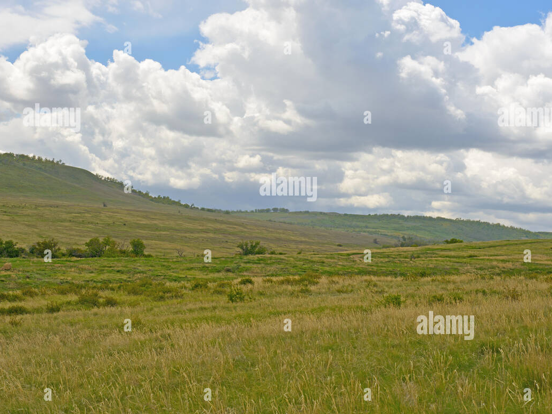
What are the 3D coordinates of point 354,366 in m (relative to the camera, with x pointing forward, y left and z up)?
(8.01, -1.51, -3.09)

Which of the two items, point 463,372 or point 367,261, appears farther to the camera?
point 367,261

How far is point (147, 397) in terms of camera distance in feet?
24.0

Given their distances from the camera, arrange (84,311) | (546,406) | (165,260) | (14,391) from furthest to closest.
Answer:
(165,260) > (84,311) > (14,391) > (546,406)

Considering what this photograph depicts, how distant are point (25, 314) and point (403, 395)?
2371cm

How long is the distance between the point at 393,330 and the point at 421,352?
2.30 meters

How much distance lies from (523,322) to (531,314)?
1048 millimetres

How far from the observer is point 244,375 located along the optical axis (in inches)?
314

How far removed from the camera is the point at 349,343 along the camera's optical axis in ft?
32.0

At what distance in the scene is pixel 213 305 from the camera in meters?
23.9

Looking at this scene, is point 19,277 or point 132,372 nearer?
point 132,372

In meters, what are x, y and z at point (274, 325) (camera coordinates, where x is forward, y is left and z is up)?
(13.59, 0.04, -3.84)

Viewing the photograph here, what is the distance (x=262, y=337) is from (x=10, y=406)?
5.78 metres

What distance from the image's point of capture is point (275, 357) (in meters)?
8.99

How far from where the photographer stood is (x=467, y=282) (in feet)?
103

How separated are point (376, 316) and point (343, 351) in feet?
16.2

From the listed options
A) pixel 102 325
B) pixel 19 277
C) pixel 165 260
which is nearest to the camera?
pixel 102 325

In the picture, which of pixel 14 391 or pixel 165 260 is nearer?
pixel 14 391

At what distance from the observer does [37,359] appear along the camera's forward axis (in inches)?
448

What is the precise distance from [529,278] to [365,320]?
2566cm

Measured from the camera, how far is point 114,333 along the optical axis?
15.5m

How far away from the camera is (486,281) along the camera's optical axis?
103 ft

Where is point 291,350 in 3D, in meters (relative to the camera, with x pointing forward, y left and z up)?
(9.35, -0.34, -3.21)
